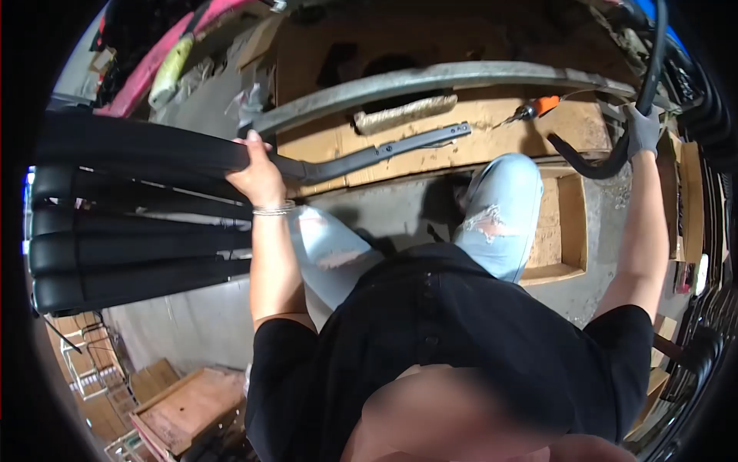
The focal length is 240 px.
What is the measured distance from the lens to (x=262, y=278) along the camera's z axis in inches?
11.85

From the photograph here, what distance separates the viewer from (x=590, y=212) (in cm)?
74.2

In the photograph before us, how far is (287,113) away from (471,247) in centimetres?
46.3

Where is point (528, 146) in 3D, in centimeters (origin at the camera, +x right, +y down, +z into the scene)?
(37.4, -23.5, 51.7)

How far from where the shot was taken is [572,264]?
26.85 inches

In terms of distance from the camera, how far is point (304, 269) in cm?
47.5

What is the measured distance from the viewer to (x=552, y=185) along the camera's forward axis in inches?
28.79

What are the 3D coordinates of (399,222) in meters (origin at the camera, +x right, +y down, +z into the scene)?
(0.044, -0.045, 0.825)

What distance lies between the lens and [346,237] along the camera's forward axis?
0.531 metres

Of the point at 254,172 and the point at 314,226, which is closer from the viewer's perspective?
the point at 254,172

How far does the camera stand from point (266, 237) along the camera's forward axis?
0.300 m

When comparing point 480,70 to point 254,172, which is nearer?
point 254,172

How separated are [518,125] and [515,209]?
325mm

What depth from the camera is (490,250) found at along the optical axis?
0.405m

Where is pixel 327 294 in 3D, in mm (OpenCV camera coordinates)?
(-123, 122, 470)

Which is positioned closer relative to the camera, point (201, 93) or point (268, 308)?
point (268, 308)

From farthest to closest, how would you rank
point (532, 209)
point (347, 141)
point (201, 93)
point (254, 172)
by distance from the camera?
point (201, 93)
point (347, 141)
point (532, 209)
point (254, 172)

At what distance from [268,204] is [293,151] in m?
0.364

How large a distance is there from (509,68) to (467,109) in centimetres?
18.0

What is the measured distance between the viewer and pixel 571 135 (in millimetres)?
490

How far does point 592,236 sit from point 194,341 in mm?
2192

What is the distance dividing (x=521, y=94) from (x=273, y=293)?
2.346ft

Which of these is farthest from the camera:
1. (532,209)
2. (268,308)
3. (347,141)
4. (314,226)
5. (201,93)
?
(201,93)
